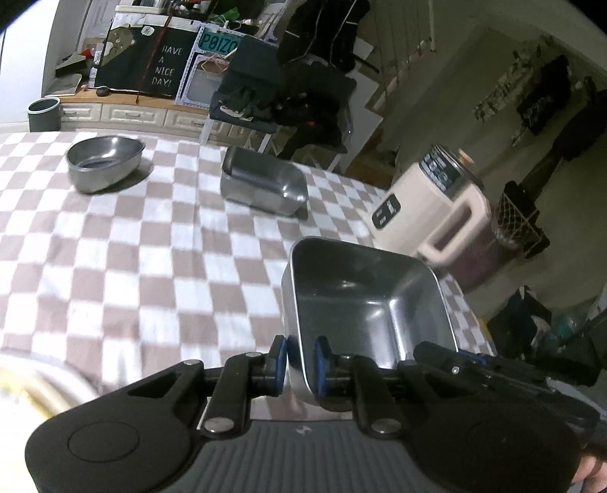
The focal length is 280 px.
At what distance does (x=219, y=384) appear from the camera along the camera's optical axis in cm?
8.0

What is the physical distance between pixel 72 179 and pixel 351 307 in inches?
14.22

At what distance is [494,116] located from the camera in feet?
5.15

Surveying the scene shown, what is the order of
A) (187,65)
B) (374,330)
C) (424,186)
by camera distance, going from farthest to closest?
(187,65)
(424,186)
(374,330)

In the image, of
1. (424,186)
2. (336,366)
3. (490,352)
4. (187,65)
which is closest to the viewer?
(336,366)

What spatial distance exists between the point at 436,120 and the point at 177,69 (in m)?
2.19

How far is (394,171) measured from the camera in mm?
2609

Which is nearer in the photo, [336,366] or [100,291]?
[336,366]

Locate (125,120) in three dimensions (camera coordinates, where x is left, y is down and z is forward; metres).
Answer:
(1.205, -1.065, 1.430)

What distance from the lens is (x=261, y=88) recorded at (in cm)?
145.5

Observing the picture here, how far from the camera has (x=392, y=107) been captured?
199.0cm

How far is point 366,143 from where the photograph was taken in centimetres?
232.8

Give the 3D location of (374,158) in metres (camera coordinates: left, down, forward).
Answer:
(-0.695, -1.149, 2.527)

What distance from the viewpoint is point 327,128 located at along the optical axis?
1674 mm

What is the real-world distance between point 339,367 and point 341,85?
209.7cm

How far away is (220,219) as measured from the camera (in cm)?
36.5

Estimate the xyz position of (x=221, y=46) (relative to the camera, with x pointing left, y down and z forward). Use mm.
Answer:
(502, -1423, 1267)

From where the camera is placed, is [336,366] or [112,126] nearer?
[336,366]

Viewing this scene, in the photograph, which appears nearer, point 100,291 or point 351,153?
point 100,291

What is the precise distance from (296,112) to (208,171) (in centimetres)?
144.9

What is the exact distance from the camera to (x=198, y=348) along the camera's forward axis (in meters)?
0.25

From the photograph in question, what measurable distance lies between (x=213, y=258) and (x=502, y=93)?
212.8cm

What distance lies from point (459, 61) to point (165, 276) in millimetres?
2746
